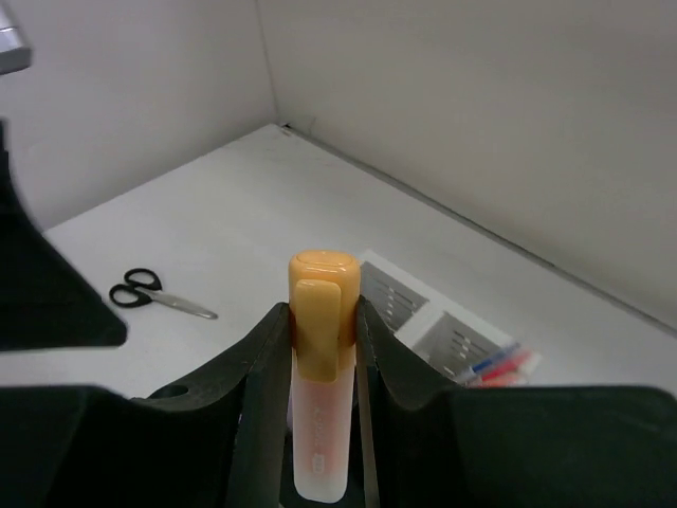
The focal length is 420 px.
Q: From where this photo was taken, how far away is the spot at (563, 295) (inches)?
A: The spot at (563, 295) sits about 21.2 in away.
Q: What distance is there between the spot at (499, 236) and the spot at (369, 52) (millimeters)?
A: They're about 343 mm apart.
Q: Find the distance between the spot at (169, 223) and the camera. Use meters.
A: 0.660 m from the camera.
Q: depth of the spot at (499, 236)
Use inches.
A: That's 24.9 in.
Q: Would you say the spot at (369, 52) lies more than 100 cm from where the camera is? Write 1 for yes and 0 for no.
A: 0
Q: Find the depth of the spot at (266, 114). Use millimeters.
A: It's 902 mm away.
